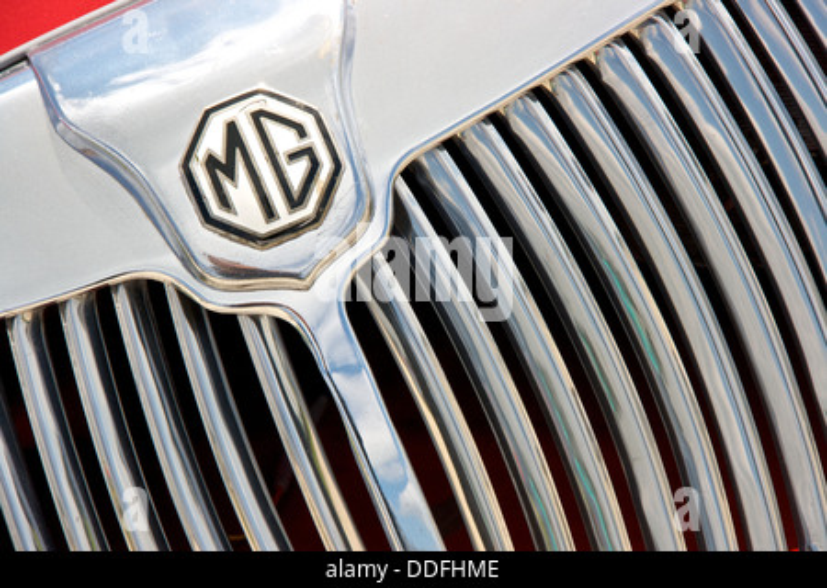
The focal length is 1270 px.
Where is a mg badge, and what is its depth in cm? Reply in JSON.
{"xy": [261, 168], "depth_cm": 41.0}
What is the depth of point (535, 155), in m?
0.428
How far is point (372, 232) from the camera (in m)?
0.415
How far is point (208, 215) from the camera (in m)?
0.414
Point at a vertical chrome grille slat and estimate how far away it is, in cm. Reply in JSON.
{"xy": [682, 305], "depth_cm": 42.8}
